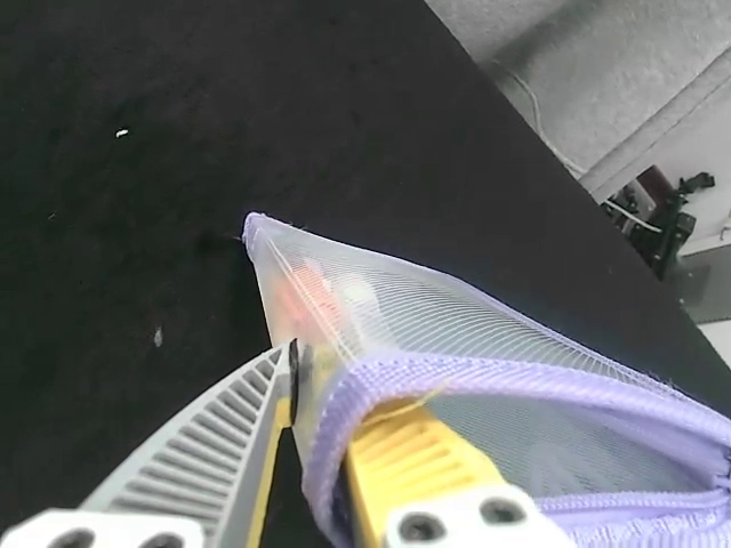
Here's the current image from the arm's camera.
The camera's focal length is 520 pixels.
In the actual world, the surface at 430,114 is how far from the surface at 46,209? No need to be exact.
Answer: Approx. 0.26 metres
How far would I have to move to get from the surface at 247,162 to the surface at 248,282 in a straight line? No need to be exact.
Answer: Approx. 0.07 metres
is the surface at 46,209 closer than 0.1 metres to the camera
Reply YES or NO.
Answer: NO
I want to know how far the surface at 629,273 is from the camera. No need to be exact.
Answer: Approx. 0.44 metres
